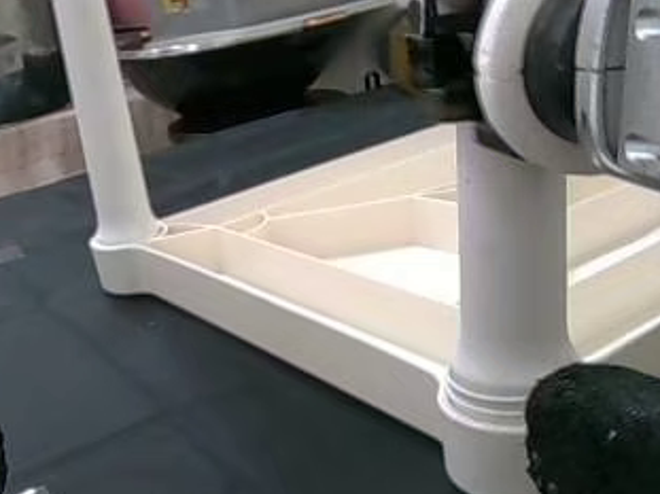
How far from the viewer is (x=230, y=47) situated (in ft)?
3.69

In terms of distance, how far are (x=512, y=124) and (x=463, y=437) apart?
0.12m

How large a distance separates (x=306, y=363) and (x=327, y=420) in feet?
0.14

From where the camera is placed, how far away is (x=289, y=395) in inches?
15.88

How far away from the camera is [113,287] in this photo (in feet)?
1.80

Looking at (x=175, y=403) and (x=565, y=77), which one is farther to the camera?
(x=175, y=403)

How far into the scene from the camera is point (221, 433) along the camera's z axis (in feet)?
1.24

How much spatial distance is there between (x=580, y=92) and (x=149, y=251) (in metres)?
0.36

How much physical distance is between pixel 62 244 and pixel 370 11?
2.138 ft

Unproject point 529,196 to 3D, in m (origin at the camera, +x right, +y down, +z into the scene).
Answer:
(0.060, -0.015, 0.280)

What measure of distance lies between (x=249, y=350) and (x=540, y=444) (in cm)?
36.0

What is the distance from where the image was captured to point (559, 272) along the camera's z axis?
0.962 feet

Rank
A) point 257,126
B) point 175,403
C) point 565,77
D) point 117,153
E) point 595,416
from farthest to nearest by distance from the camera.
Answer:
point 257,126 > point 117,153 > point 175,403 > point 565,77 > point 595,416

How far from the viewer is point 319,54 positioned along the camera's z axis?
1.18m

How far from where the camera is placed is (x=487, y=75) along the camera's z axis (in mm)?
238

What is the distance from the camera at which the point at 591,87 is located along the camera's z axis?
0.21m

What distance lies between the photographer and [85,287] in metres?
0.57

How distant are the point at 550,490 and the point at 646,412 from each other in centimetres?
1.7

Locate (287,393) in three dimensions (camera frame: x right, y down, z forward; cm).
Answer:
(-2.0, 6.9, 40.5)

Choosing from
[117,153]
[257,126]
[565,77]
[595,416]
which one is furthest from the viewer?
[257,126]

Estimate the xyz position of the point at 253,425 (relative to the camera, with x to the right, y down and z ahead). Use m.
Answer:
(-0.034, 0.079, 0.381)

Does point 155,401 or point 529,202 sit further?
point 155,401
